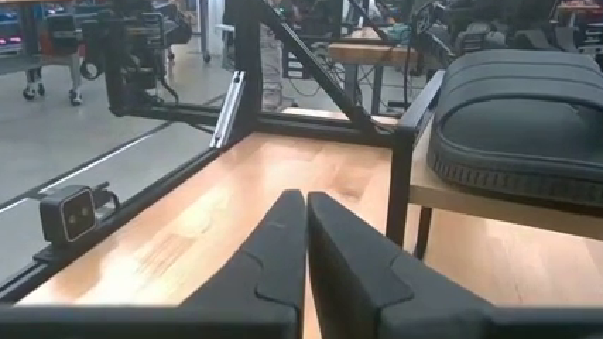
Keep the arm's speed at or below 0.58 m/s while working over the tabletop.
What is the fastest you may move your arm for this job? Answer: I may move my arm at up to 0.58 m/s.
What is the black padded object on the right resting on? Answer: It is resting on a raised wooden shelf.
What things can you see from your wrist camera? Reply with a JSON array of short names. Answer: ["black gripper fingers", "wooden tabletop", "black metal frame", "small boxy camera-like device", "black padded object", "raised wooden shelf", "silver metal bracket", "grey floor"]
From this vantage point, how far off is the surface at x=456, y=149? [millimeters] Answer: Around 250mm.
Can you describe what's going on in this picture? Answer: Your dark gripper fingers point out over a wooden tabletop fitted with a black metal frame, in a cluttered workshop-like room.
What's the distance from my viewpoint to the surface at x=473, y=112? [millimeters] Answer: Around 254mm.
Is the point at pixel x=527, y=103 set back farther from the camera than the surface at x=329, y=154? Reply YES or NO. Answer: NO.
